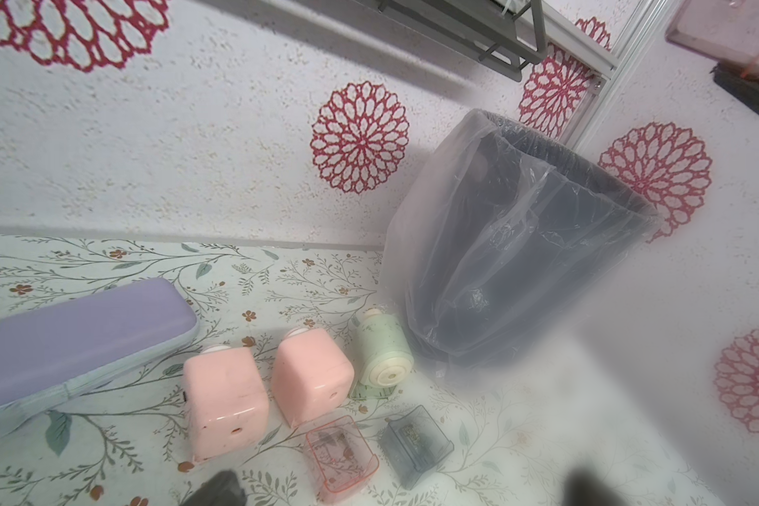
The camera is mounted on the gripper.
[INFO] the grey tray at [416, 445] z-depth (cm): 37.0
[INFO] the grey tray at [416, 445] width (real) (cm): 6.8
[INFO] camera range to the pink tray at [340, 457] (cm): 34.1
